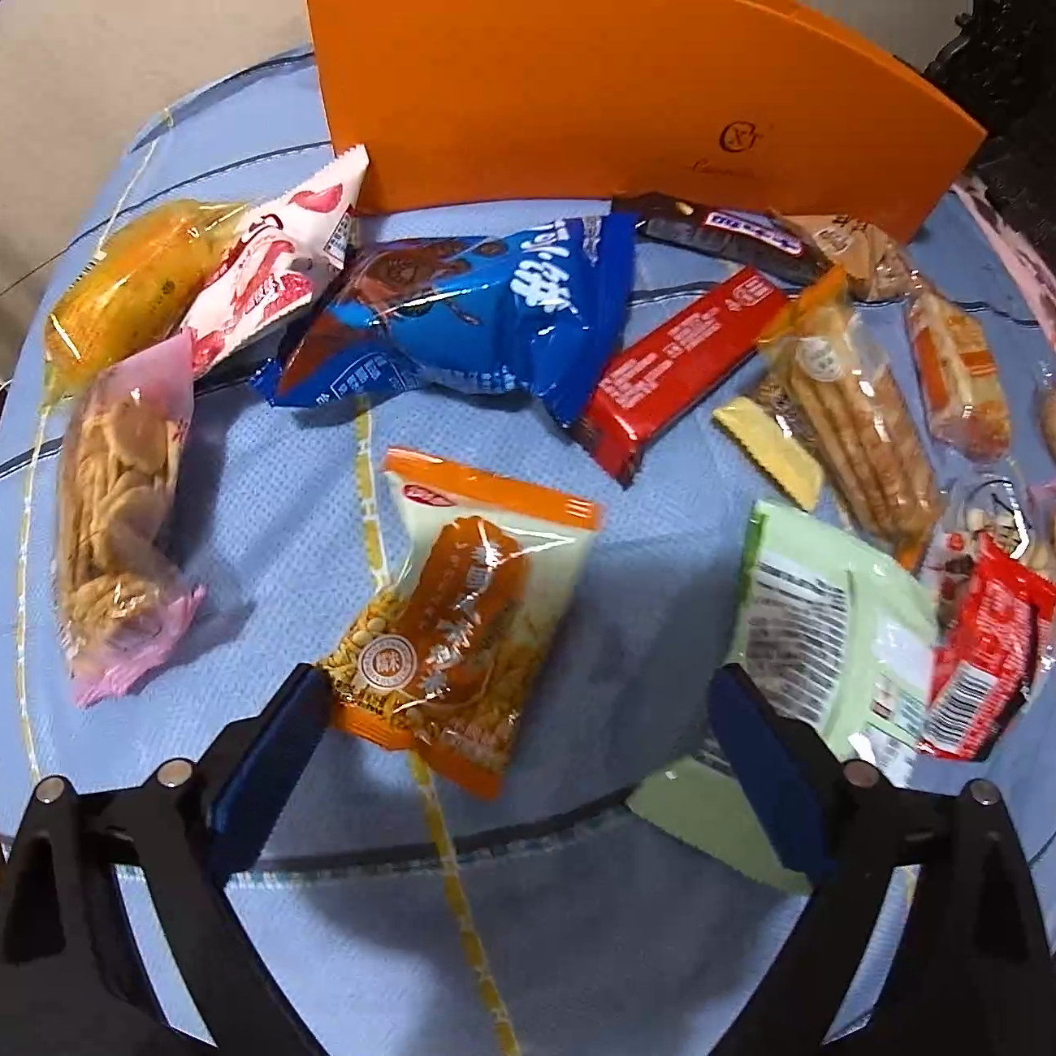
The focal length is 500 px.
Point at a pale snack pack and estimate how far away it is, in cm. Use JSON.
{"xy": [439, 661], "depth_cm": 12.0}
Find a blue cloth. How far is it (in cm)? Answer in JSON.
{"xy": [624, 944], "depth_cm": 10.8}
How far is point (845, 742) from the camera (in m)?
0.102
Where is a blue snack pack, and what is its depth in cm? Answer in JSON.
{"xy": [529, 309], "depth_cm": 11.9}
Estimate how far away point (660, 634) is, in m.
0.136
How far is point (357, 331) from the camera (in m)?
0.118
